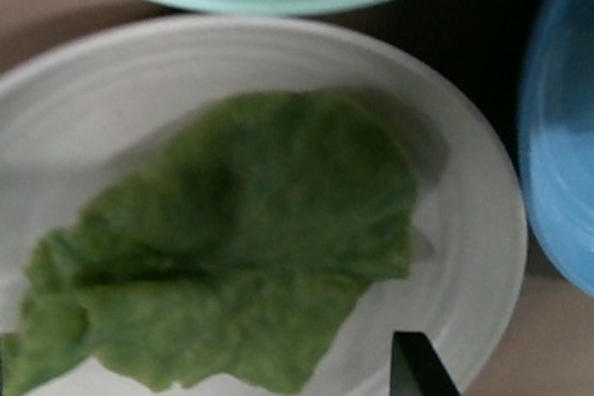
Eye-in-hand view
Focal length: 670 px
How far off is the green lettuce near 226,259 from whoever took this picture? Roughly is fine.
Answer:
The depth is 20 centimetres.
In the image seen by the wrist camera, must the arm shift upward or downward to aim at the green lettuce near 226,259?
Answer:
Up, in the camera frame.
